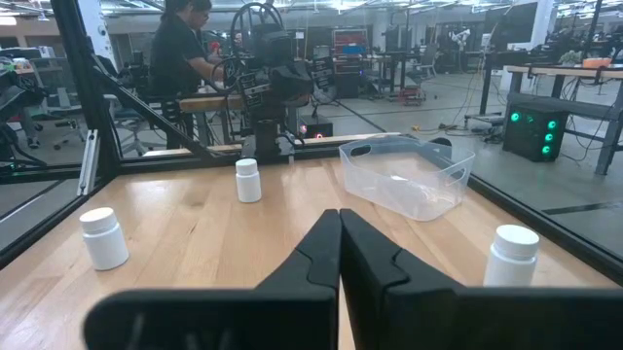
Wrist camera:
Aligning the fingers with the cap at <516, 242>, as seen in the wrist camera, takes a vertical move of 10.6 centimetres down.
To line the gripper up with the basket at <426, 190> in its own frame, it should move 15.8 centimetres right and 12.4 centimetres down.
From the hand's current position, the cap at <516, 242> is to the right.
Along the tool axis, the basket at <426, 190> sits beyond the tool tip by 33.4 centimetres.
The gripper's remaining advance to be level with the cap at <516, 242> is 16.2 centimetres.
